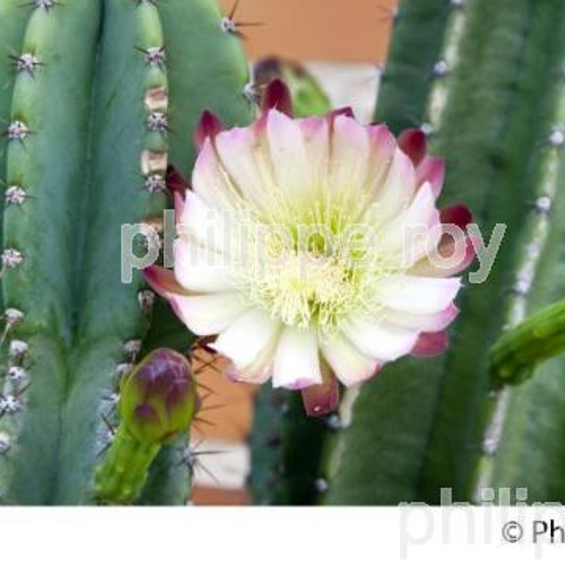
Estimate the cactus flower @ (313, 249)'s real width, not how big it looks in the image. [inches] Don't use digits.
five inches
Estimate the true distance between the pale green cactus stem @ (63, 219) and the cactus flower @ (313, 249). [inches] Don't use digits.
five inches
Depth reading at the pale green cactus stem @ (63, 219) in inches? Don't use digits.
thirty-seven inches
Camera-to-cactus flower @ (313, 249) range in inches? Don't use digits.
thirty-four inches
